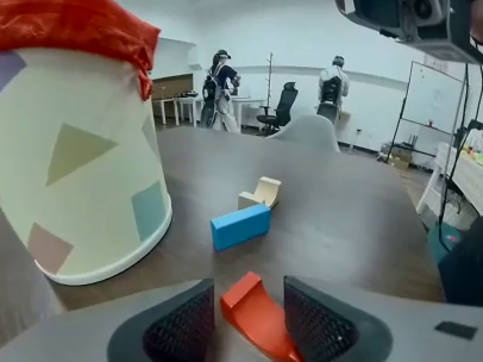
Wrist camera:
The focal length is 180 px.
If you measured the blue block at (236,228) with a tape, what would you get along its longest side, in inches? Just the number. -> 2.4
